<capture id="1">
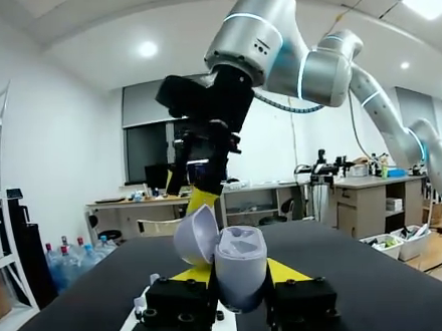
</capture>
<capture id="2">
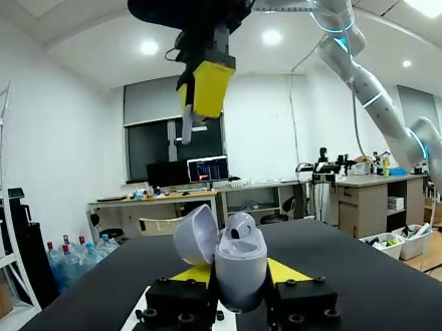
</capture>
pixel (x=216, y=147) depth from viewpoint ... 3072 mm
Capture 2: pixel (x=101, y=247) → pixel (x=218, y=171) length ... 1652 mm
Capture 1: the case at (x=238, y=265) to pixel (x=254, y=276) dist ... 10 mm
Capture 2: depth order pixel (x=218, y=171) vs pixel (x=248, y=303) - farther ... pixel (x=218, y=171)
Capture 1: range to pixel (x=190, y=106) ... 239 mm
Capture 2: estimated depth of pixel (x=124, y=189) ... 2959 mm
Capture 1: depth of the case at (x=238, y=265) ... 88 mm
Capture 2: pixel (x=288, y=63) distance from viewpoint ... 2714 mm
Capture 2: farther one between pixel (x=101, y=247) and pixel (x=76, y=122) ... pixel (x=76, y=122)
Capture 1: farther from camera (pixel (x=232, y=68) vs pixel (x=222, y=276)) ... pixel (x=232, y=68)
